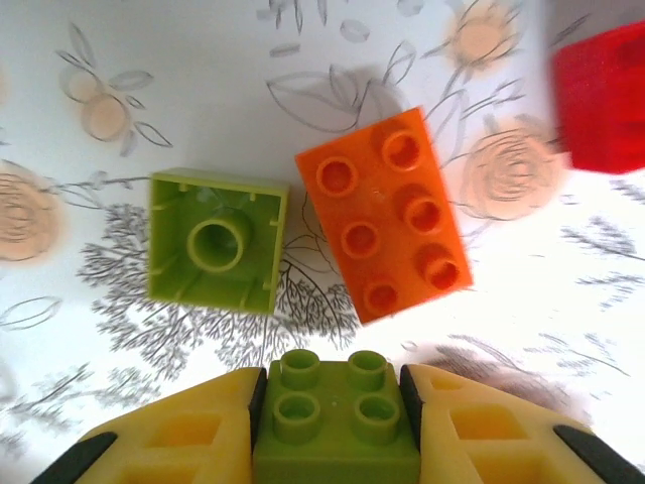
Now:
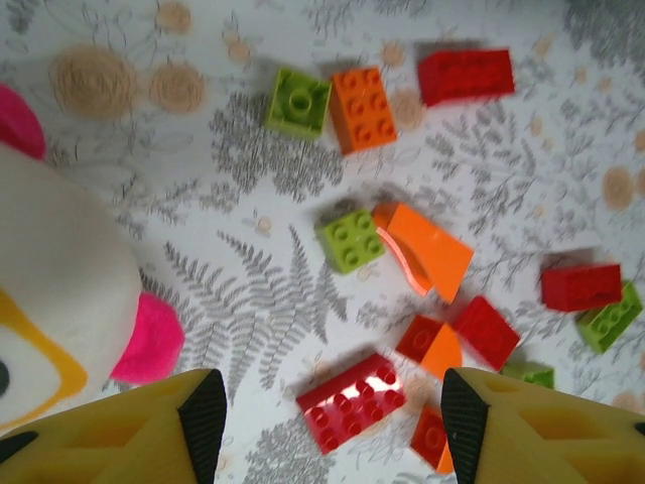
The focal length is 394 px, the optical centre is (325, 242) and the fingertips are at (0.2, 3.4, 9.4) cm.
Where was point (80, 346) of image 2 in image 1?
out of view
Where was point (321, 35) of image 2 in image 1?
[289, 28]
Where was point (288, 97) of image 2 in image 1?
[186, 241]
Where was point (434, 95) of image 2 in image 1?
[594, 137]
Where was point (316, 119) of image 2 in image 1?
[260, 276]
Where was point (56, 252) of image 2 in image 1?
out of view
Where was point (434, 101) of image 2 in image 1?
[593, 156]
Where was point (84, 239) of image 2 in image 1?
out of view
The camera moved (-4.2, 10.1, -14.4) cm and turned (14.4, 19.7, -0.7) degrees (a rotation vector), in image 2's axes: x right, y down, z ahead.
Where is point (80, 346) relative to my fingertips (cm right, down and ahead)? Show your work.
Match in image 1: out of view, so can't triangulate
Depth ≈ 14.6 cm
Right of the camera = (x - centre x) × depth / focal length = (80 - 325) × 14.6 / 394 = -9.1 cm
Down from the camera = (y - centre y) × depth / focal length = (346 - 242) × 14.6 / 394 = 3.9 cm
Offset = (right, down, depth) - fingertips = (-9.1, 3.9, 14.6) - (0.2, 3.4, 9.4) = (-9.3, 0.5, 5.2) cm
Between the fingers? no
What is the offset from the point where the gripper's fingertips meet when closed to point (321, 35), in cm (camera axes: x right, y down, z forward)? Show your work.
Match in image 1: (289, 28)
Lens distortion: small
With the camera's turn undone = (289, 28) rotated by (-14.4, -19.7, 0.7) degrees = (155, 130)
Parallax in x = 155 - 321 = -166 px
Pixels from centre = 155 - 325 = -170 px
Depth = (focal length × move right - pixels from centre × move ahead) / parallax = (394 × (-4.2) - (-170) × (-14.4)) / (-166) = (-1654.8 - 2448) / (-166) = -4102.8 / (-166) = 24.7 cm
Right of the camera = (x - centre x) × depth / focal length = (321 - 325) × 24.7 / 394 = -0.3 cm
Down from the camera = (y - centre y) × depth / focal length = (35 - 242) × 24.7 / 394 = -13.0 cm
Offset = (right, down, depth) - fingertips = (-0.3, -13.0, 24.7) - (0.2, 3.4, 9.4) = (-0.5, -16.4, 15.3) cm
Between the fingers? no
